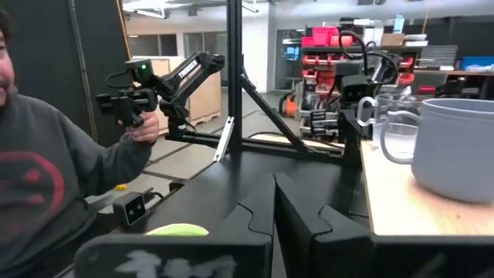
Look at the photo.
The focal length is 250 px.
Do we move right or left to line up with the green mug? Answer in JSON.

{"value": "left"}

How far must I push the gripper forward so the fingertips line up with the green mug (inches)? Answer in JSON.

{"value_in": 5.1}

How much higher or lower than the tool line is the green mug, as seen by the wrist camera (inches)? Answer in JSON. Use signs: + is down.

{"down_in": 5.3}

